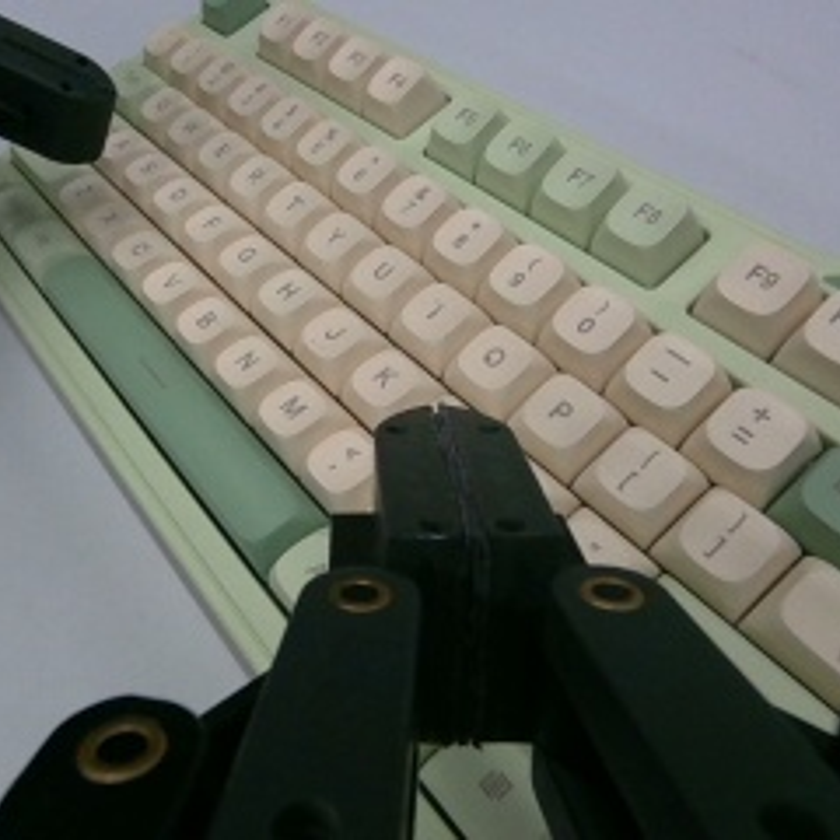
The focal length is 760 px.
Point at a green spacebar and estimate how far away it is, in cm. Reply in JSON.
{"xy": [264, 512], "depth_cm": 15.5}
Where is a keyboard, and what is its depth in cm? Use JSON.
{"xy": [341, 246], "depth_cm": 18.8}
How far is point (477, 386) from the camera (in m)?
0.159
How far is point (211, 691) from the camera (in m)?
0.165
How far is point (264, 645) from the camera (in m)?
0.144
